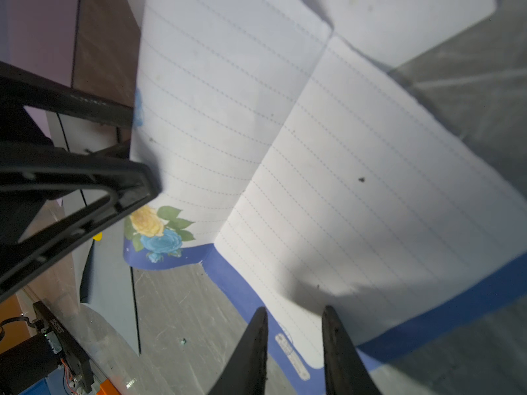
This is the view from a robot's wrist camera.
Is the paper at pixel [324, 199] to the gripper's left or to its right?
Answer: Right.
How far must I push the gripper forward so the fingertips line up with the paper at pixel [324, 199] in meters?
Answer: 0.013m.
